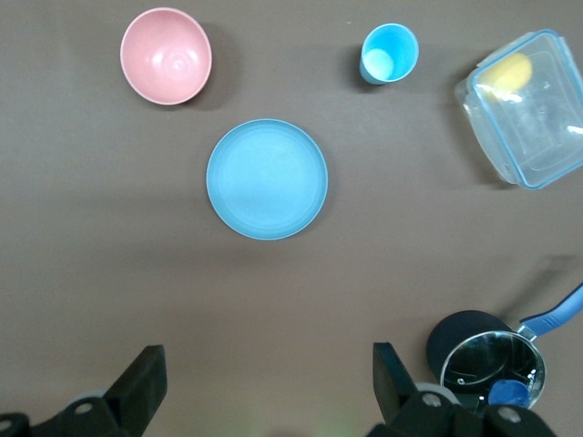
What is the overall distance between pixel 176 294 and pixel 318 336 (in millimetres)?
273

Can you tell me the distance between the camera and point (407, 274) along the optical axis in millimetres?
626

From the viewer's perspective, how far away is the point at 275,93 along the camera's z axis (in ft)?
1.89

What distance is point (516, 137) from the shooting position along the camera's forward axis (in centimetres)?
51.5

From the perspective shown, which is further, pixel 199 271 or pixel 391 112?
pixel 199 271

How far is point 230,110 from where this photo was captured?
58.2 cm

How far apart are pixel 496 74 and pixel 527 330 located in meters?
0.41

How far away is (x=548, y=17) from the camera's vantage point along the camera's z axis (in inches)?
21.32

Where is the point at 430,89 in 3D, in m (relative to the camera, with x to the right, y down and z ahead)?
(0.221, -0.211, 0.566)

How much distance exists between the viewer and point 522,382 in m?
0.58

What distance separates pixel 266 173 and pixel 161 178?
18.2cm

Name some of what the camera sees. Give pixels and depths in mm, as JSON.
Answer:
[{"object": "blue plate", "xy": [268, 177], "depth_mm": 599}]

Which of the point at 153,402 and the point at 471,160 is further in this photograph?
the point at 471,160

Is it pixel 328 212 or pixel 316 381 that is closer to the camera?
pixel 328 212

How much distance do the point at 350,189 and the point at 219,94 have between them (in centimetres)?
26.9

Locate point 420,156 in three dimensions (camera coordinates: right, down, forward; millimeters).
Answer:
(211, -107, 587)

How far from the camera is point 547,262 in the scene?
615 mm

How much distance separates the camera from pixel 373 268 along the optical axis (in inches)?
24.61
